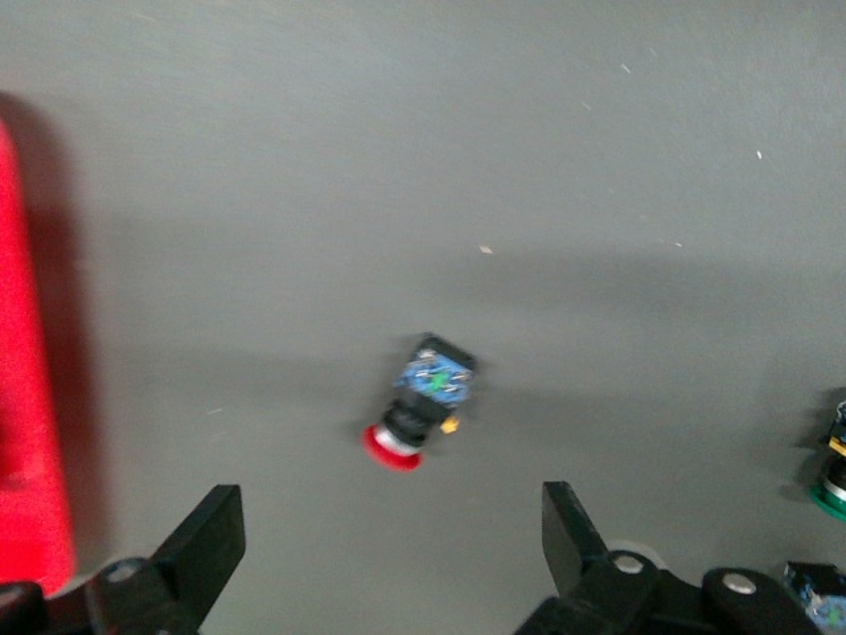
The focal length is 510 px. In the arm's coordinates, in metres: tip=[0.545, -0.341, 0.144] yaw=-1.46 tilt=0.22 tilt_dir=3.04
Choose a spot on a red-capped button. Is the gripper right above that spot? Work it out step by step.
Red-capped button: at (421, 397)
Going straight down, the gripper lands at: (418, 366)
Gap right in the picture ≈ 0.001 m
Gap up in the picture ≈ -0.017 m
Picture right, in the arm's axes = (cos(yaw), sin(yaw)) = (cos(-1.46), sin(-1.46)) = (0.111, -0.994)
Picture up, in the arm's axes = (-sin(yaw), cos(yaw)) = (0.994, 0.111)
Move = gap right × picture right + gap up × picture up = 0.001 × (0.111, -0.994) + (-0.017) × (0.994, 0.111) = (-0.017, -0.003) m
Target = tip + move = (0.545, -0.341) + (-0.017, -0.003) = (0.528, -0.344) m
Length of the move = √((-0.017)² + (-0.003)²) = 0.017 m
Lined up (within 0.02 m)? 0.017 < 0.02, so yes
